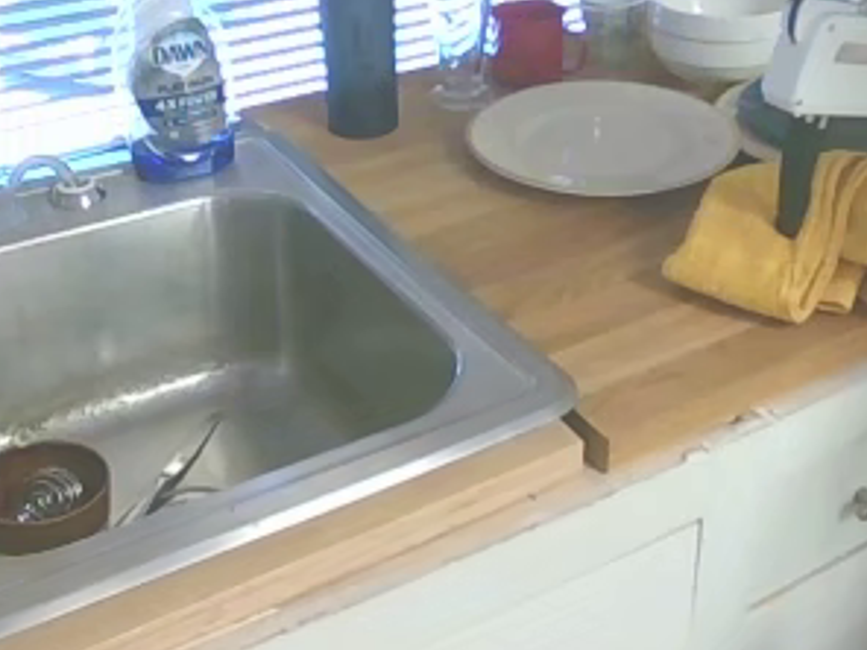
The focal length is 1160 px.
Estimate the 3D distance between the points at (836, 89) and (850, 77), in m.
0.015
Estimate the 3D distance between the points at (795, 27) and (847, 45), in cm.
4.5
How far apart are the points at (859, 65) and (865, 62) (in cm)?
0.6
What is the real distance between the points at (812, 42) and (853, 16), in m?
0.038
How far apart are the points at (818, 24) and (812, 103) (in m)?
0.058
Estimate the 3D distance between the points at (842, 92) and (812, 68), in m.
0.039
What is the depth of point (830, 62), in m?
0.815
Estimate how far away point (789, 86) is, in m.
0.811
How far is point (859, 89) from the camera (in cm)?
83.8
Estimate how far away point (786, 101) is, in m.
0.816
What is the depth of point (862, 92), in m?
0.840
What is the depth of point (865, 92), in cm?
84.2
